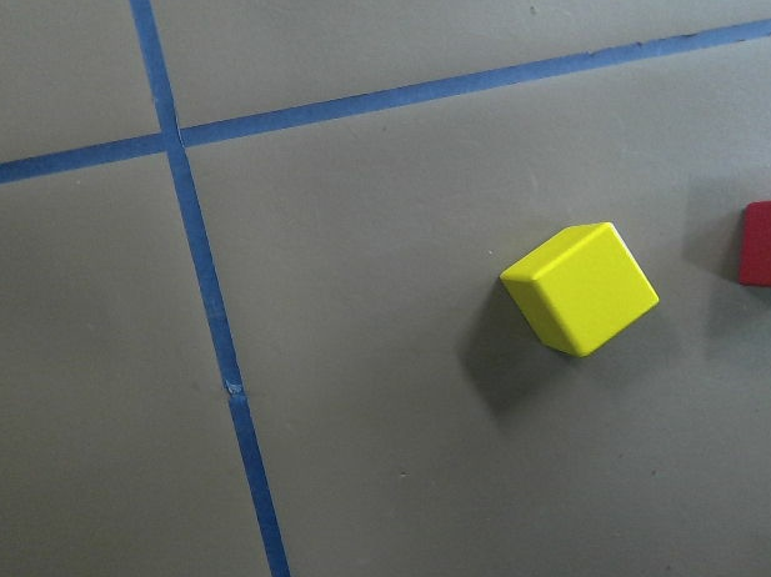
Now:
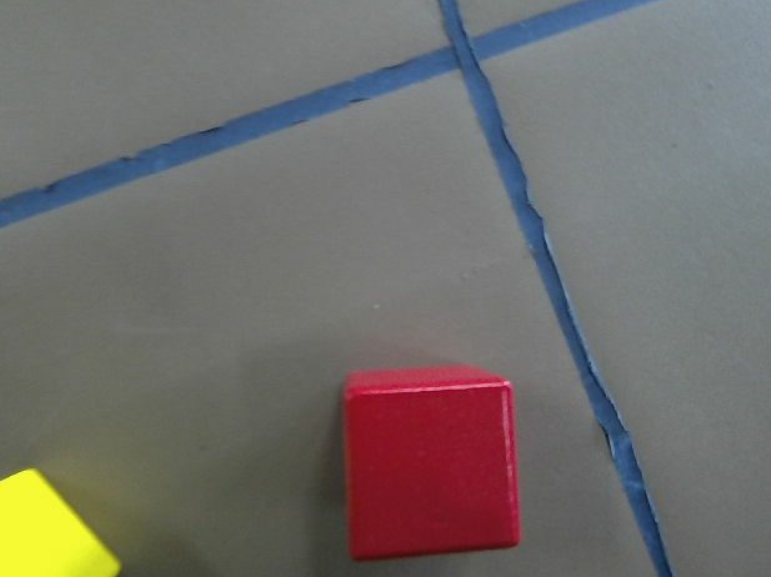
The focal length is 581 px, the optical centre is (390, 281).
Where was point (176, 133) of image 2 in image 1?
[670, 33]
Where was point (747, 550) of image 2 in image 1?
out of view
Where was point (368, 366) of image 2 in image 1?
[758, 201]
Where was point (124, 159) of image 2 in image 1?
[639, 44]
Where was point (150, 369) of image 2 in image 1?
[638, 180]
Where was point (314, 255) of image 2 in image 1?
[738, 126]
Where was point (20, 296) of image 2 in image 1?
[570, 121]
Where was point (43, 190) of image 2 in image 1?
[590, 55]
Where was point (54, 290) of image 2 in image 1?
[589, 120]
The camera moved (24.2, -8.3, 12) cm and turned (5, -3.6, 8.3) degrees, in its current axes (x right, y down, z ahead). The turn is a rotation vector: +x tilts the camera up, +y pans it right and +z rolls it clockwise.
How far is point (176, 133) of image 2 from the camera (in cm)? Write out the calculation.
Match in image 1: (670, 33)
Lens distortion: small
Corrected for the turn = (670, 33) rotated by (-5, 3.6, -8.3) degrees = (670, 45)
Shift in x = 670 - 176 = 494 px
Pixels from centre = 670 - 390 = 280 px
Depth = (focal length × move right - pixels from centre × move ahead) / shift = (581 × 24.2 - 280 × 12) / 494 = (14060.2 - 3360) / 494 = 10700.2 / 494 = 21.7 cm
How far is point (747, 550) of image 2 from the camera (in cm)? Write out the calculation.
Match in image 1: out of view, so can't triangulate
Depth ≈ 22.3 cm
